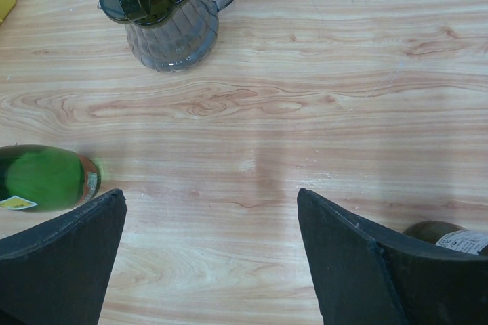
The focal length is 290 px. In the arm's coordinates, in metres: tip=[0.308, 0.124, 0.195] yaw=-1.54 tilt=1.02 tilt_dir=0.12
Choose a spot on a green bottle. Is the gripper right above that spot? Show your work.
Green bottle: at (31, 177)
Spot straight below the gripper: (233, 198)
Gap right in the picture ~ -0.165 m
Gap up in the picture ~ 0.018 m
Picture right, in the arm's axes = (cos(yaw), sin(yaw)) = (cos(-1.54), sin(-1.54)) = (0.031, -1.000)
Picture up, in the arm's axes = (-sin(yaw), cos(yaw)) = (1.000, 0.031)
Move = gap right * picture right + gap up * picture up = -0.165 * (0.031, -1.000) + 0.018 * (1.000, 0.031) = (0.013, 0.166) m
New position = tip + move = (0.308, 0.124) + (0.013, 0.166) = (0.321, 0.290) m
Distance to move = sqrt(0.013**2 + 0.166**2) = 0.167 m
Lined up (within 0.02 m)? 0.167 >= 0.02, so no
